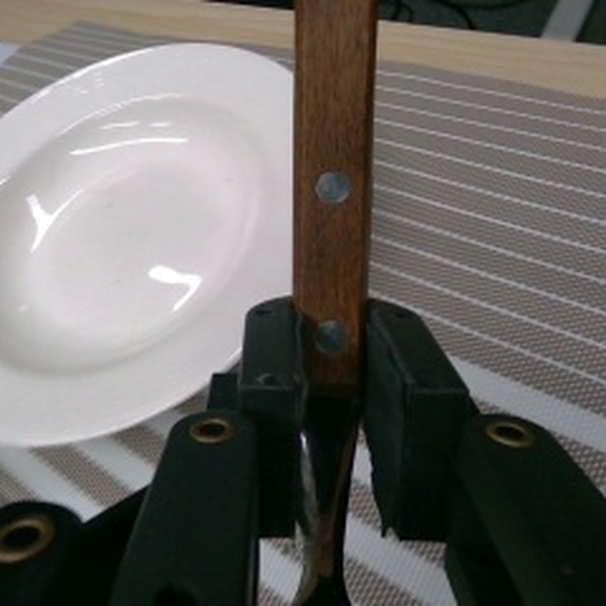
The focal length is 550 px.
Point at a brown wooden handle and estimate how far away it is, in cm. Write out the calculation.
Pixel: (329, 332)
Opposite edges: (292, 192), (368, 193)
Apparent span = √((368 - 292)² + (193 - 192)²) = 76 px
Actual span ≈ 1.2 cm
Distance from the camera = focal length × actual span / apparent span = 550 × 1.2 / 76 = 8.7 cm
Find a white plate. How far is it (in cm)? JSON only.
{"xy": [94, 256], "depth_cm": 26.9}
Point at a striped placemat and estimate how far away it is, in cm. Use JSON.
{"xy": [582, 225], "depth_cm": 21.8}
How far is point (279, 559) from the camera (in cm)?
18.6
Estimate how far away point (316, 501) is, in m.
0.088
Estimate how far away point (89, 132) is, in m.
0.295
